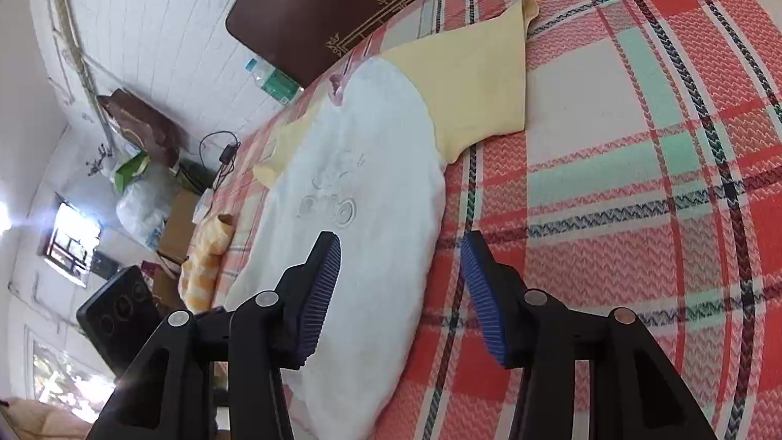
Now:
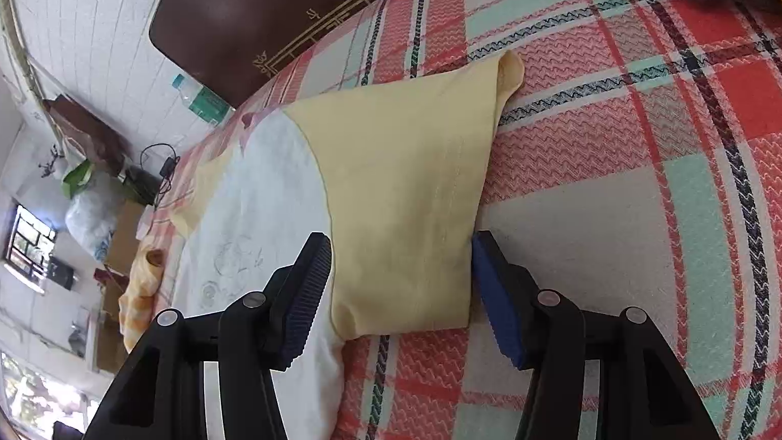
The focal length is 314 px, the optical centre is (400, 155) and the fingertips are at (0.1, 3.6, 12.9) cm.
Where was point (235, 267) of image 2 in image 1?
[336, 175]
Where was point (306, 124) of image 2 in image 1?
[401, 60]
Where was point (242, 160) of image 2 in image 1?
[336, 101]
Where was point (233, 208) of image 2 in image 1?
[329, 138]
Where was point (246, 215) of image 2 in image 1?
[346, 135]
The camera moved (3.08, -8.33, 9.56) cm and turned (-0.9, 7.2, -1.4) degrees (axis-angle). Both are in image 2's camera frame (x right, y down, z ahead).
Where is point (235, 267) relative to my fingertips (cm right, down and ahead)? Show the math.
Same point in image 1: (336, 175)
Lens distortion: too large to triangulate
Estimated depth ≈ 23.5 cm
Right of the camera ≈ -14.4 cm
Down from the camera ≈ 9.8 cm
Offset = (right, down, depth) − fingertips = (-14.4, 9.8, 23.5) − (0.1, 3.6, 12.9) = (-14.5, 6.2, 10.6) cm
If I closed now, would that point be between the fingertips? no
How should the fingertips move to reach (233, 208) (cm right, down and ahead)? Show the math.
Same point in image 1: (329, 138)
Lens distortion: too large to triangulate
Estimated depth ≈ 28.5 cm
Right of the camera ≈ -17.0 cm
Down from the camera ≈ 5.3 cm
Offset = (right, down, depth) − fingertips = (-17.0, 5.3, 28.5) − (0.1, 3.6, 12.9) = (-17.1, 1.7, 15.6) cm
If I closed now, would that point be between the fingertips? no
